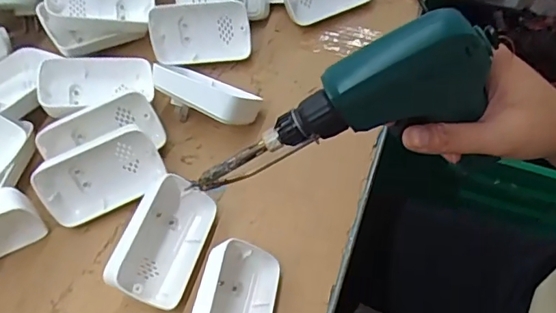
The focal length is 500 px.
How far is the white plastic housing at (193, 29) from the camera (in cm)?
49.9
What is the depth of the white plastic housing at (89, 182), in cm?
42.3
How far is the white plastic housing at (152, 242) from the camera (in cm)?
39.5
